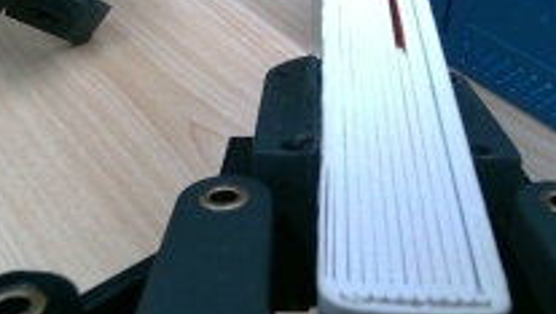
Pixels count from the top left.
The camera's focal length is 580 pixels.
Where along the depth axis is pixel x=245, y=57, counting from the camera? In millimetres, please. Roughly 271mm.
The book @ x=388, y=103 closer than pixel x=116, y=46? Yes.
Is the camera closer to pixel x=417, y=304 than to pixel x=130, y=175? Yes.
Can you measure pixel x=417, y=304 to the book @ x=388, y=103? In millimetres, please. Roughly 30mm.
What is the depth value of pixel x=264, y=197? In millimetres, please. Roughly 76mm.
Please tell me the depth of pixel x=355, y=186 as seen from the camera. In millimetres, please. Roughly 70mm.
